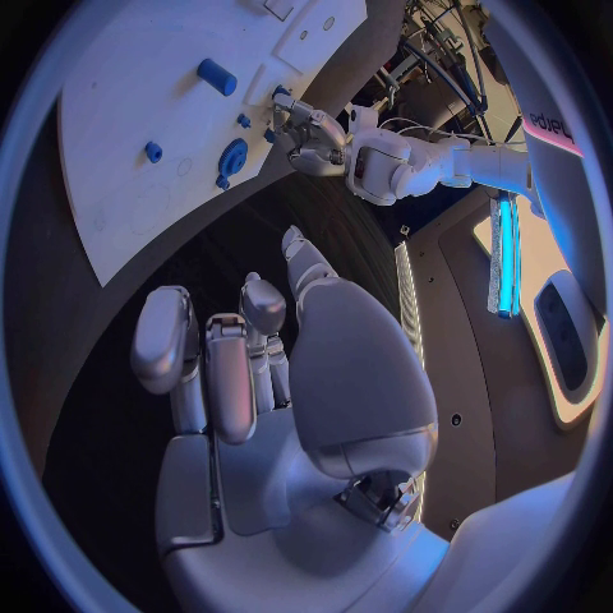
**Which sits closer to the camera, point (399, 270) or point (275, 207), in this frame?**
point (275, 207)

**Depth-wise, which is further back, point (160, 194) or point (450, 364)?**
point (450, 364)

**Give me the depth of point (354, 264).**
1499mm

